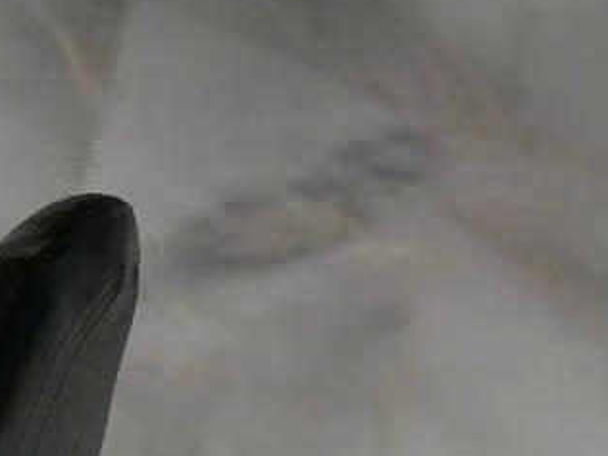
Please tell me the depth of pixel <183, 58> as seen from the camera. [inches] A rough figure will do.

Roughly 31 inches

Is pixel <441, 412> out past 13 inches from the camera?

Yep

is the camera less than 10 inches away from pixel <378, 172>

Nope

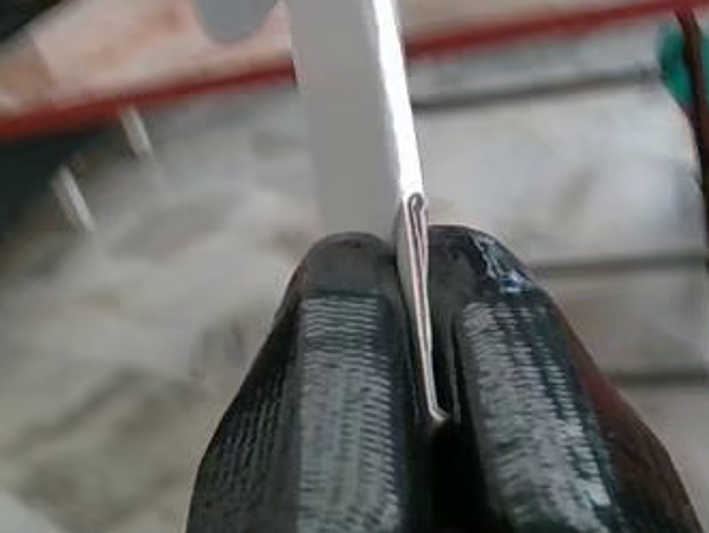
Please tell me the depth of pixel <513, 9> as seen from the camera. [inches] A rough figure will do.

Roughly 19 inches

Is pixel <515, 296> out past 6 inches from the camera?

Nope

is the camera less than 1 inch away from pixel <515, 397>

Nope

